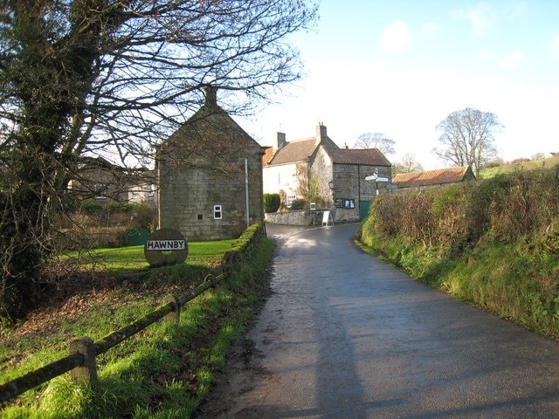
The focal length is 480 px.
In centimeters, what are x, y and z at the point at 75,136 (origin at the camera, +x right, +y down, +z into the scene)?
(-432, -154, 1007)

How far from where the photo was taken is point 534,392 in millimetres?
4875

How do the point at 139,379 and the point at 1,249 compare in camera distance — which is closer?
the point at 139,379

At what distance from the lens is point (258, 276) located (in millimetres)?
13703

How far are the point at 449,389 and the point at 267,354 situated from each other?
2.56 meters

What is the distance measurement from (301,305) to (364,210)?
129 ft

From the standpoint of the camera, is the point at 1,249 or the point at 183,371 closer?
the point at 183,371

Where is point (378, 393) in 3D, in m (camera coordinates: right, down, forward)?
(1.05, 1.95, 5.03)

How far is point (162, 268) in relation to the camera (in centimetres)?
1173

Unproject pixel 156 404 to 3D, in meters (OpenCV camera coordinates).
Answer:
(-1.22, 1.95, 4.74)

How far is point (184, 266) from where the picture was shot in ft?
39.0

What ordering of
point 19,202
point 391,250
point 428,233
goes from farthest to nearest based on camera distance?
point 391,250 > point 428,233 > point 19,202

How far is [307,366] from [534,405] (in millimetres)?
2566

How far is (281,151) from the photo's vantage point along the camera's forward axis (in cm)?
5588

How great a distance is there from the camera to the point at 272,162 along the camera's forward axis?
2163 inches

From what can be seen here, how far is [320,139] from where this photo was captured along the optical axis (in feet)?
167

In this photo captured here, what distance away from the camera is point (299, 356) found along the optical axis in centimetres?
648

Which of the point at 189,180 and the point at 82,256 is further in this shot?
the point at 189,180

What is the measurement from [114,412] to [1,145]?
21.1ft

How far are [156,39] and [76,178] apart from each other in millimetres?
3350

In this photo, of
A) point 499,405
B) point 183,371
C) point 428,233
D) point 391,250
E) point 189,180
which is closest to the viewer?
point 499,405

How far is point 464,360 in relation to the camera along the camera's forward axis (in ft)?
19.5

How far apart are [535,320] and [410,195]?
10.5 m
